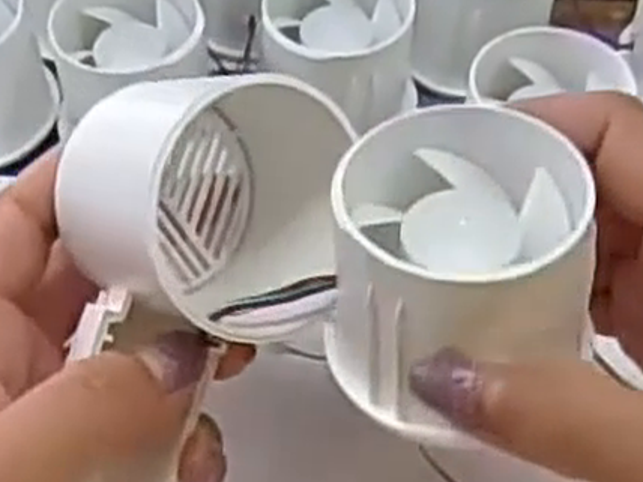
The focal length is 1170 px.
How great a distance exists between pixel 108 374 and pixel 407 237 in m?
0.071

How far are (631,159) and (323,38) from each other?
0.165 metres

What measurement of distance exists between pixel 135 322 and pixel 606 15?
0.850ft

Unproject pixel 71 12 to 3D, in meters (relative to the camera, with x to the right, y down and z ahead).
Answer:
(-0.085, -0.078, 0.392)

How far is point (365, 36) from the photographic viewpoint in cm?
39.6

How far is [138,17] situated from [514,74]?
0.417 feet

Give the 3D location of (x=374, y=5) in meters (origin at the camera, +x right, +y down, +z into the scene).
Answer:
(0.018, -0.080, 0.401)

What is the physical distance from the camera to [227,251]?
0.307 metres

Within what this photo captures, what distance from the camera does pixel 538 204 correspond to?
0.810ft

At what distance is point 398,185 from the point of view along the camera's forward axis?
25.4cm

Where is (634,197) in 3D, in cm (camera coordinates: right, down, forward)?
(6.6, -0.9, 25.1)

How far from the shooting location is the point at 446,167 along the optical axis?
0.836 feet

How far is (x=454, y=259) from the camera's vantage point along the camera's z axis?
0.243 metres

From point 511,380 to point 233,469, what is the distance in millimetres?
133

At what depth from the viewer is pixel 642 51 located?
41.5 cm

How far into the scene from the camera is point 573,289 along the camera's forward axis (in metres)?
0.234

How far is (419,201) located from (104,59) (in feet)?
0.567

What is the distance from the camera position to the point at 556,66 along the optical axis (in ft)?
1.259
